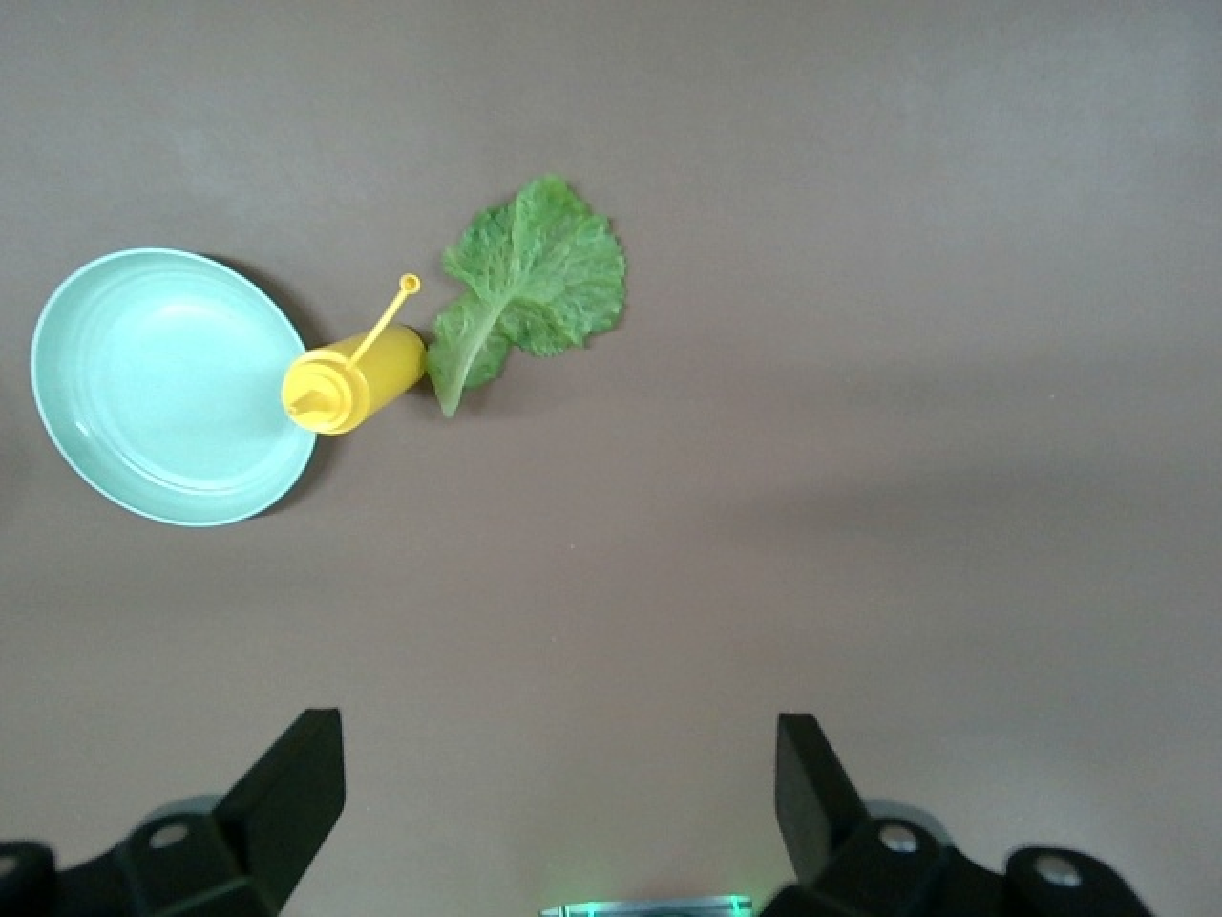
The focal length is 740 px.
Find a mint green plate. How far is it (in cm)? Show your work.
Position in the image: (161, 383)
Endpoints: (153, 248), (188, 525)
Apparent size = √((188 − 153)² + (525 − 248)²) = 279 px
Physical size ≈ 19.8 cm
Depth = focal length × physical size ÷ apparent size = 740 × 19.8 ÷ 279 = 52.5 cm
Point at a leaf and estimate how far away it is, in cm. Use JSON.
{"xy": [526, 289], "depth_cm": 50.3}
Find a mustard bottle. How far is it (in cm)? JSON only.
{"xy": [354, 379], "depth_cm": 40.4}
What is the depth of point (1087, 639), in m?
0.610
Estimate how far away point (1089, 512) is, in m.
0.578
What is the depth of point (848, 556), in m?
0.586
